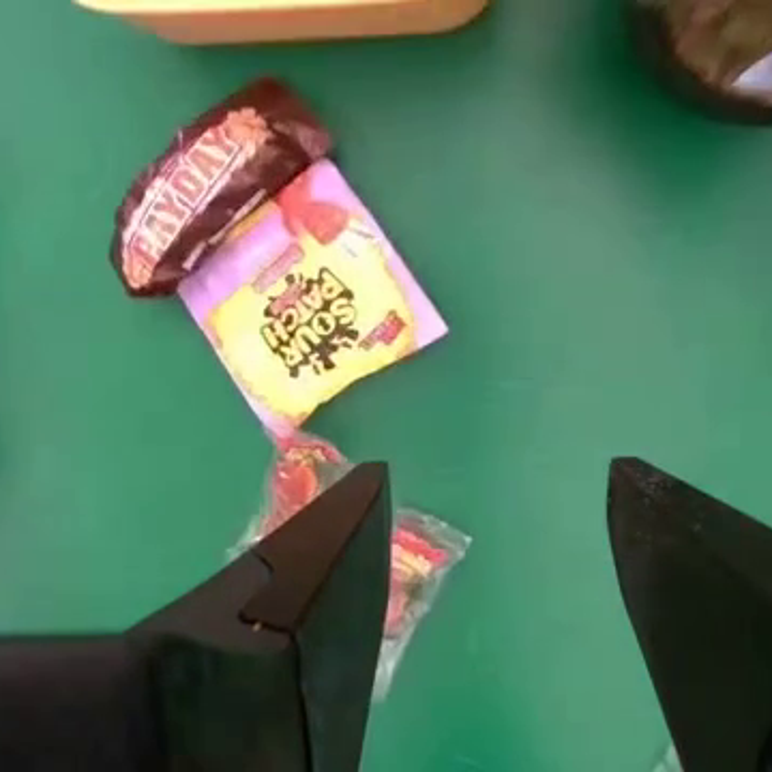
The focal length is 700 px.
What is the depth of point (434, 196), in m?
0.268
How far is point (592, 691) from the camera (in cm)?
28.7
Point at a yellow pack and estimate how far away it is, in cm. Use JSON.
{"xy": [312, 312], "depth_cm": 26.5}
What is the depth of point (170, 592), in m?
0.290
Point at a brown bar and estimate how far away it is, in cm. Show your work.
Pixel: (215, 183)
Edges: (114, 264), (303, 102)
Size in pixels = sqrt((303 - 114)^2 + (264 - 102)^2) = 249 px
Actual size ≈ 9.3 cm
Depth = focal length * actual size / size in pixels = 700 * 9.3 / 249 = 26.1 cm
